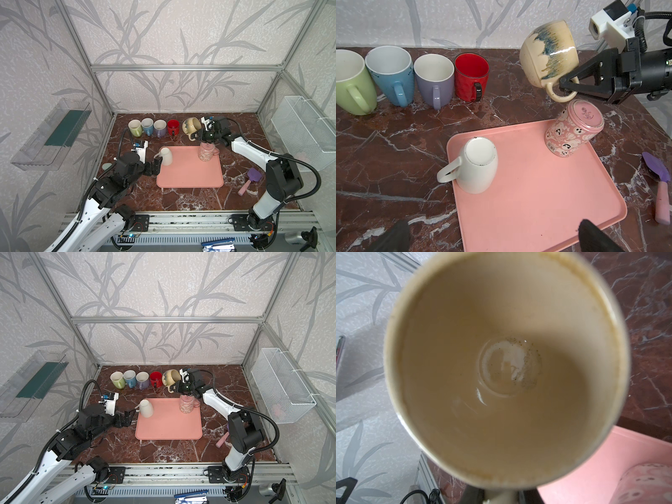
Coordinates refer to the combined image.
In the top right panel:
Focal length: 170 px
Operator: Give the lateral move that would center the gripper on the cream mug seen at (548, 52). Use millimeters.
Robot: 86 to the right
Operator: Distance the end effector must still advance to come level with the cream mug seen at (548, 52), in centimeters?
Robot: 24
